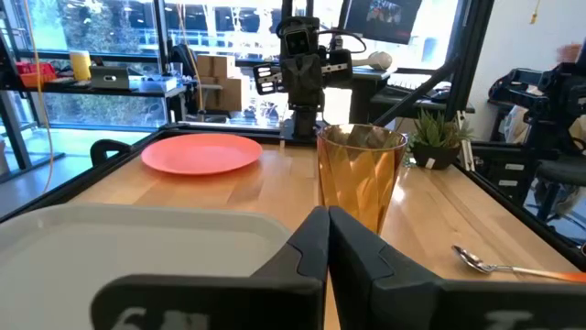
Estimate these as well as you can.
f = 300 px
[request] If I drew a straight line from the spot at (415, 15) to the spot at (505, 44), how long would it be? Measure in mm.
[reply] Just about 1604 mm.
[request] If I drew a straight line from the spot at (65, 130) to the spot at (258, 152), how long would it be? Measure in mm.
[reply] Just about 3611 mm.
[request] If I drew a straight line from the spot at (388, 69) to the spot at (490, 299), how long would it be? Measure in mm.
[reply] Just about 1334 mm.
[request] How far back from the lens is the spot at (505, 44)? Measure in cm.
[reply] Depth: 235.9 cm.
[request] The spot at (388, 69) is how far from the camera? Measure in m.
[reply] 1.242 m or so.
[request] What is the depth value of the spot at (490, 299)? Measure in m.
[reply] Somewhere near 0.035 m.
